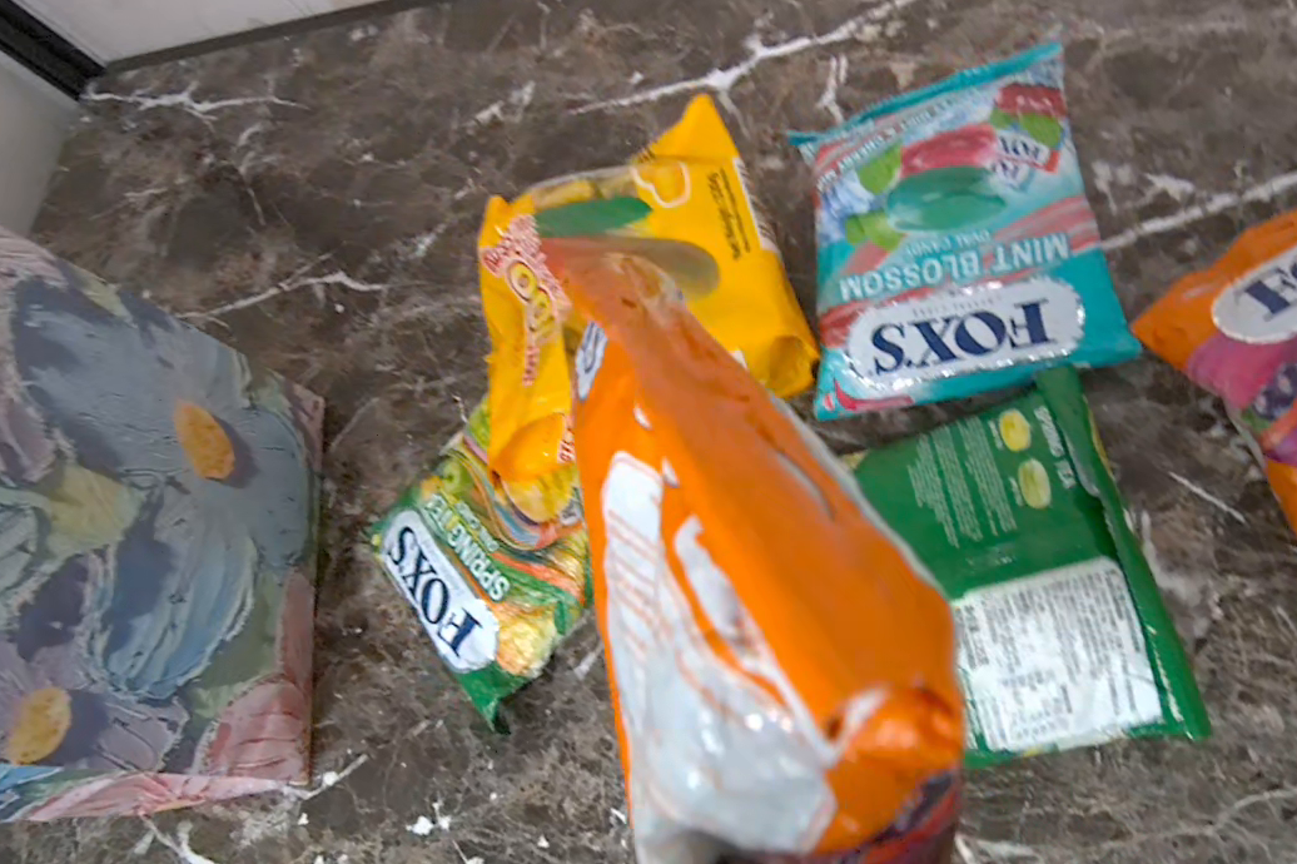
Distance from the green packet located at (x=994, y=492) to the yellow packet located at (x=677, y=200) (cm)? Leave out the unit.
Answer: 18.2
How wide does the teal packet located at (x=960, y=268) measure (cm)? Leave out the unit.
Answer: 11.7
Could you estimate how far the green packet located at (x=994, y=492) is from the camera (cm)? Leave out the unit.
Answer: 33.3
